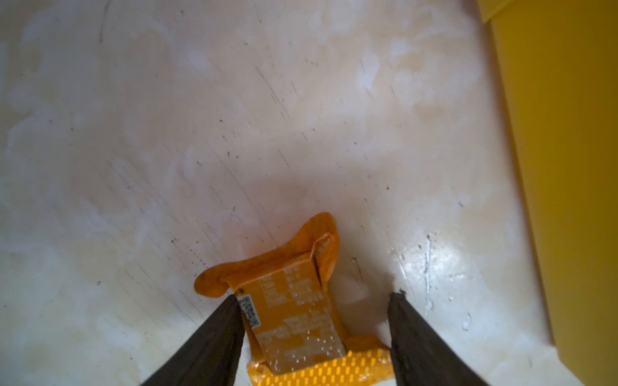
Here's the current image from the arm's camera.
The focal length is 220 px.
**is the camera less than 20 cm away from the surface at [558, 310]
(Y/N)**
Y

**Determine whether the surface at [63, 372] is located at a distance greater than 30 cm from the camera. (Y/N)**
N

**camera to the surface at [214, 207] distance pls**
9.4 cm

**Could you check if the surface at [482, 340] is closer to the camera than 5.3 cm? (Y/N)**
N

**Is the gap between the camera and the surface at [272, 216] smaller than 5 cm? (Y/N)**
N

